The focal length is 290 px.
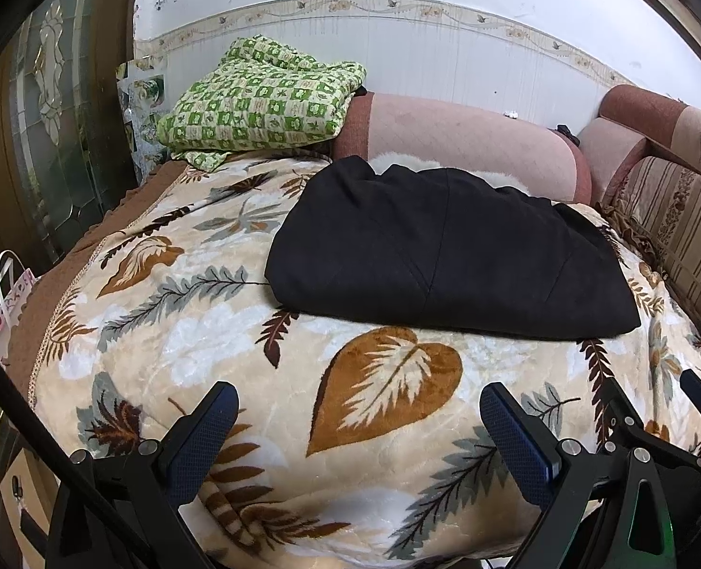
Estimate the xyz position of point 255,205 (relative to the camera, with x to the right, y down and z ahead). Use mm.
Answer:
(-177, -148, 510)

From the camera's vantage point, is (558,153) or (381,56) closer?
(558,153)

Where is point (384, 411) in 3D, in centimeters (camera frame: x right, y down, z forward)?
(2.8, 10.3, 22.1)

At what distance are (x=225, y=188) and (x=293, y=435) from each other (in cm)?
54.1

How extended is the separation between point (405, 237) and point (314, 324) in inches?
4.98

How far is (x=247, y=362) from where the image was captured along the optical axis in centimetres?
24.8

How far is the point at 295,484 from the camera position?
176 millimetres

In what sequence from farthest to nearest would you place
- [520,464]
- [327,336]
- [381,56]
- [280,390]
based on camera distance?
1. [381,56]
2. [327,336]
3. [280,390]
4. [520,464]

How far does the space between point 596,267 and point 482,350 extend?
20.2cm

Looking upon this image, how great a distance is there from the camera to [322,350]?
0.876 ft

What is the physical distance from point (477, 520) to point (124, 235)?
2.119ft

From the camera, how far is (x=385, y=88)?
0.812 m

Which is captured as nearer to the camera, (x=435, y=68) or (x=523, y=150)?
(x=523, y=150)

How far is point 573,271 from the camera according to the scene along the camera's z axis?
272 mm

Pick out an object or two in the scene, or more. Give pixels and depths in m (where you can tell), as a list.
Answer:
- gift bag (6, 306)
- green checked quilt (262, 104): 0.565 m
- leaf-patterned blanket (219, 325): 0.279 m
- black garment (447, 250): 0.275 m
- pink bolster (471, 136): 0.643 m

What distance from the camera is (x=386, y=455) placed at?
192 mm

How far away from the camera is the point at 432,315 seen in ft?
0.915

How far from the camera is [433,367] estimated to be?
10.07 inches
